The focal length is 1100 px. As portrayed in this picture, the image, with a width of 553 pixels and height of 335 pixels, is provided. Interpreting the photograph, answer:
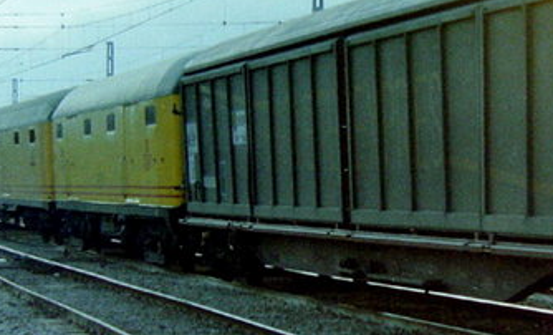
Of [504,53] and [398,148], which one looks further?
[398,148]

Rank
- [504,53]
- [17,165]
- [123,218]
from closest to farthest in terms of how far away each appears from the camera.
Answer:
[504,53] → [123,218] → [17,165]

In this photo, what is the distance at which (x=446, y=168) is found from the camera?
10490mm

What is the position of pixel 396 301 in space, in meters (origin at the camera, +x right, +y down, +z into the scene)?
(1.54, 1.71, 13.99)

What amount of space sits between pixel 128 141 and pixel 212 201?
3936 mm

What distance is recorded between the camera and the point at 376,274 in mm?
12068

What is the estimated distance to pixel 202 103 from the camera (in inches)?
655

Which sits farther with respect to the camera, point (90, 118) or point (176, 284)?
point (90, 118)

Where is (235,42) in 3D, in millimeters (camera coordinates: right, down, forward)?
(-576, -1796, 15904)

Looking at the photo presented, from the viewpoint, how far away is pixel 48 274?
19.3 m

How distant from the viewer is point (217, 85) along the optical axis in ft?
52.6

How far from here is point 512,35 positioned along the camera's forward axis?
30.6 ft

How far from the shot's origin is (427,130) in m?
10.8

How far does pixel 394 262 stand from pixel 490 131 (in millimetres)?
2452

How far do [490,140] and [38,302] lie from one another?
7.52m

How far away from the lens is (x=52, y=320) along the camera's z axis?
13.2 metres

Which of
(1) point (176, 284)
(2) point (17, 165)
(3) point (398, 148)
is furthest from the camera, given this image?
(2) point (17, 165)

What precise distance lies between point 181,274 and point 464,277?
8667mm

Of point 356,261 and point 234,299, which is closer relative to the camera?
point 356,261

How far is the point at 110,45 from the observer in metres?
49.3

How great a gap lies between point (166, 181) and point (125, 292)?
8.90ft

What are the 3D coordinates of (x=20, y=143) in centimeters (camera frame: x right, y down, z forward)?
(-633, -59, 2789)

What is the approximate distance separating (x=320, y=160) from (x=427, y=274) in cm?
245
